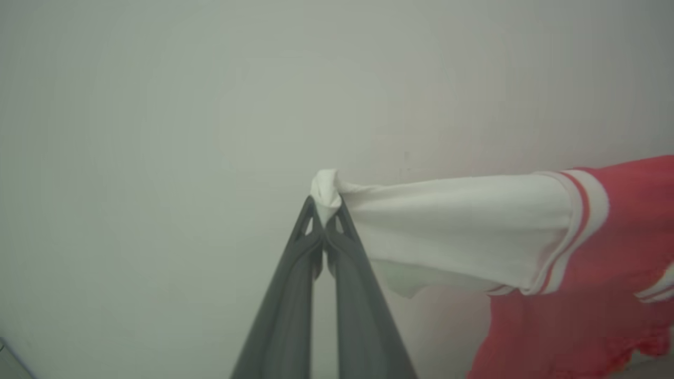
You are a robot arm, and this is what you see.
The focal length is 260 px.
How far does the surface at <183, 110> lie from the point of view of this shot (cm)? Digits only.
31.2

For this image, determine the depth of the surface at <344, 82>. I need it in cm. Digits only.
34.3

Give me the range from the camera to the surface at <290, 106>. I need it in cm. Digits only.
32.8

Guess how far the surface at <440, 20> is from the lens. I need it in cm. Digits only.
31.2

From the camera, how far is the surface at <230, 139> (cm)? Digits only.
32.9

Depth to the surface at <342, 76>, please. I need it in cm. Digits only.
34.0

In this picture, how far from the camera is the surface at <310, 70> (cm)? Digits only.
32.9

